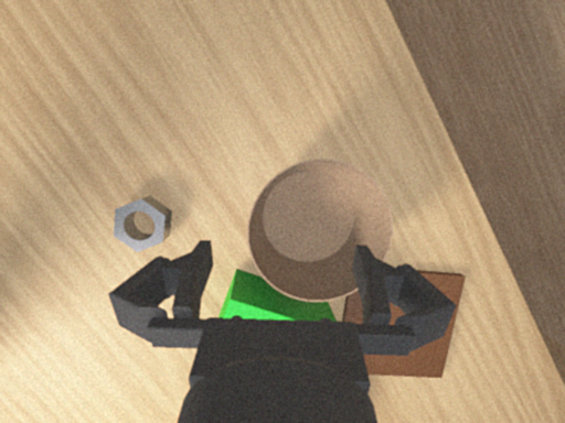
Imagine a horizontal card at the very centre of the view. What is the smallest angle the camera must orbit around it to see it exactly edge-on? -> roughly 78°
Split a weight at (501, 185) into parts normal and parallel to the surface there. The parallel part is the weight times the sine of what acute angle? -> roughly 90°
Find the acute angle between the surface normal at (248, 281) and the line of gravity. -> roughly 90°
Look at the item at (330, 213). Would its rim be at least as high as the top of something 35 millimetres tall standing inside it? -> yes
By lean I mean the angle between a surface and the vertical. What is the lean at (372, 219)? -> roughly 11°
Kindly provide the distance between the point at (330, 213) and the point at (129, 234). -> roughly 169 millimetres
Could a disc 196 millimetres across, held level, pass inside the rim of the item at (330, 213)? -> no
